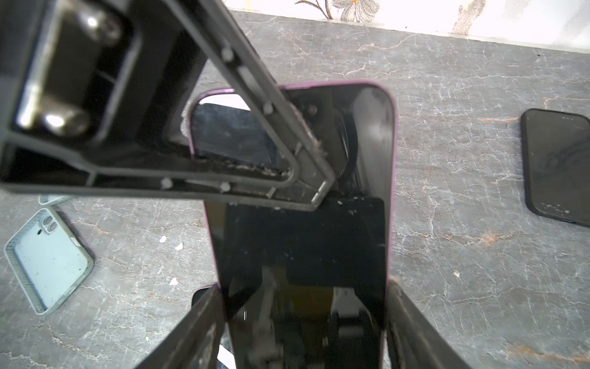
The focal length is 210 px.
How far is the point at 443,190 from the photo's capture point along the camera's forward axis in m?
0.276

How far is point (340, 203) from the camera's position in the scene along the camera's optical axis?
3.30 inches

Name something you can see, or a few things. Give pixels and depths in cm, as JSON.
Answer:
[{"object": "purple phone case", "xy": [376, 153], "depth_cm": 8.0}]

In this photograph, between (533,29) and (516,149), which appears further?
(533,29)

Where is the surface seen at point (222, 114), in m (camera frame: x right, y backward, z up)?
(-0.029, -0.075, 0.021)

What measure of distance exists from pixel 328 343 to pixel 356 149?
0.079 metres

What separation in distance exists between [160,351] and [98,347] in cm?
31.4

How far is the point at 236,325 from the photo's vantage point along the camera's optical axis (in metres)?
0.092

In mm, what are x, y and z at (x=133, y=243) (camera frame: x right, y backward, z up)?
(-243, -299, -89)

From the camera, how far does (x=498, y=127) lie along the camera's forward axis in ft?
0.998

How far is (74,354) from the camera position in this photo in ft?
0.820

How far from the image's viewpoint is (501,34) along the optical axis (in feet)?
1.304

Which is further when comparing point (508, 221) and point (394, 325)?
point (508, 221)

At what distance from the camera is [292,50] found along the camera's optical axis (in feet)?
1.423

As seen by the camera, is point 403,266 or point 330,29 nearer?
point 403,266

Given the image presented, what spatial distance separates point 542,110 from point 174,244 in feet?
1.799

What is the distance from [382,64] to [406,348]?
41.4cm

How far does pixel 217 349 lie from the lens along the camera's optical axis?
0.294ft
